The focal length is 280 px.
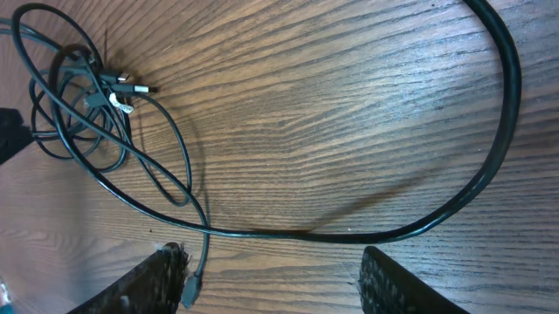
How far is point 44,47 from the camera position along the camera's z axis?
0.326m

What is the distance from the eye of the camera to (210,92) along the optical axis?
199 millimetres

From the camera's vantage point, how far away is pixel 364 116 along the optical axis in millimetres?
146

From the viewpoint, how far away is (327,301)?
7.25 inches

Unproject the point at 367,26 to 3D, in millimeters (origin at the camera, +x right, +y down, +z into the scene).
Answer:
(44, -62, 136)

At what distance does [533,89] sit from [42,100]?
0.474m

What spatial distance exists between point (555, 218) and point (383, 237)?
70 millimetres

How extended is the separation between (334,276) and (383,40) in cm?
13.8

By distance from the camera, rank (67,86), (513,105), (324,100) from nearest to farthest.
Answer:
1. (513,105)
2. (324,100)
3. (67,86)

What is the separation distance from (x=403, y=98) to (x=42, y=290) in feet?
2.413

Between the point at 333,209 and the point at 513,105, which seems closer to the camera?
the point at 513,105

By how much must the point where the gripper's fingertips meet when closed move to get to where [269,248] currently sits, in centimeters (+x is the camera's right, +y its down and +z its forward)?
(-0.5, 3.1, 10.7)

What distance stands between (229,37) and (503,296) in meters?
0.202

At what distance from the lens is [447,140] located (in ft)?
0.420

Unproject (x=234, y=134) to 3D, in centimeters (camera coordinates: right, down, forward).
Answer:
(-2.9, -1.4, 19.6)

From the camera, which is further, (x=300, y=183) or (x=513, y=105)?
(x=300, y=183)

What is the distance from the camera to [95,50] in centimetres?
26.3

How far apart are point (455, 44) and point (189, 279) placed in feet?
0.877

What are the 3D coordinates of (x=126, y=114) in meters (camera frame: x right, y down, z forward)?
(-0.138, -0.038, 0.258)

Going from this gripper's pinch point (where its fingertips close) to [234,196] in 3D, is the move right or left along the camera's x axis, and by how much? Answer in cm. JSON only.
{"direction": "left", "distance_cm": 3.1}

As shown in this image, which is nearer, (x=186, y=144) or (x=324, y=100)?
(x=324, y=100)

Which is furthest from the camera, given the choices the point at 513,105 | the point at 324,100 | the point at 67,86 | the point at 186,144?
the point at 67,86

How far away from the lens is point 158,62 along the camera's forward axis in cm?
22.3

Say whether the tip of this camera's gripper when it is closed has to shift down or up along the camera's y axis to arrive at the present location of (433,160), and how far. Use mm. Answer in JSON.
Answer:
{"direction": "up", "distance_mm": 33}

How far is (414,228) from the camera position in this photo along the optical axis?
14.3 cm

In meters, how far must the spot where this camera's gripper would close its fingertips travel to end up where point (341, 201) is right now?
0.078

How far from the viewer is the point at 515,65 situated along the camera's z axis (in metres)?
0.109
